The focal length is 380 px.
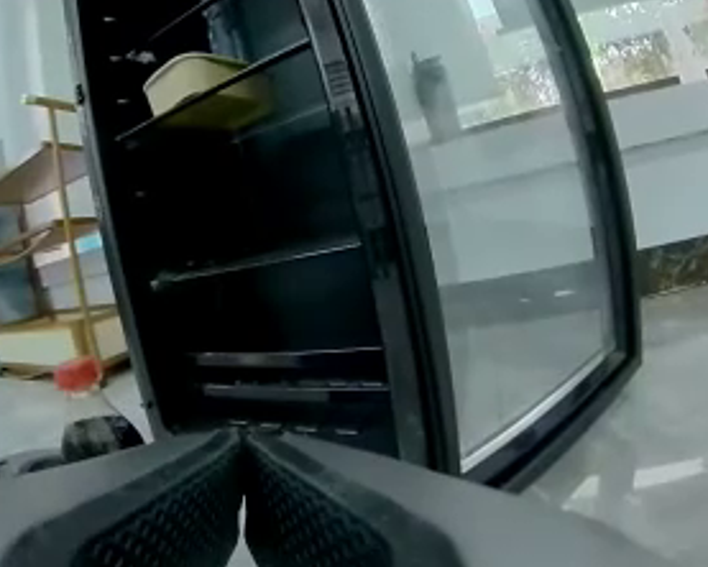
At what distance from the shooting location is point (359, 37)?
24.4 centimetres

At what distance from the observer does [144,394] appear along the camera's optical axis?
0.468m

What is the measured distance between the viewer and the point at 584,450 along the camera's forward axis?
1.341ft

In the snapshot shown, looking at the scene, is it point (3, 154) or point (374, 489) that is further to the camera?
point (3, 154)

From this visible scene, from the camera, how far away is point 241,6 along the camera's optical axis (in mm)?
585

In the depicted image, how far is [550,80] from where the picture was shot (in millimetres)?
460

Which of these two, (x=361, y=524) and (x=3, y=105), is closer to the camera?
(x=361, y=524)

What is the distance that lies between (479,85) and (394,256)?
29.1cm

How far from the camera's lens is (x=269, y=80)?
0.461m

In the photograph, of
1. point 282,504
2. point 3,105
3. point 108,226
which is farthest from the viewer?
point 3,105

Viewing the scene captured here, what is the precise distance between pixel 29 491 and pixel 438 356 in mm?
263

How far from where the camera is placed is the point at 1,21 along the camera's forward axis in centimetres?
102.3

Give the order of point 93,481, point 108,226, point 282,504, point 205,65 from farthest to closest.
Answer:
point 108,226 → point 205,65 → point 282,504 → point 93,481

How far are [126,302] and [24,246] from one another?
0.853 metres

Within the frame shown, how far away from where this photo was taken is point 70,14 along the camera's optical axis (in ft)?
1.196

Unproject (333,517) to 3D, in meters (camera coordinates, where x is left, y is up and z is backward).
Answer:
(0.002, -0.050, -0.079)

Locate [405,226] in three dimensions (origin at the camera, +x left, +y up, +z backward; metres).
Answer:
(-0.036, 0.039, -0.267)

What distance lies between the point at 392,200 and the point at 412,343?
10.1 cm

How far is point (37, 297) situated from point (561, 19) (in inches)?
70.57

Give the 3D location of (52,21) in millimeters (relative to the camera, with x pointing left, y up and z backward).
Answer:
(1316, 1195, -1146)

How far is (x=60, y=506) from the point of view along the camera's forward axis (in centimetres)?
5.7

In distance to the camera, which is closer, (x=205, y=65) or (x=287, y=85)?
(x=205, y=65)

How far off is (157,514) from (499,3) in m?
0.607
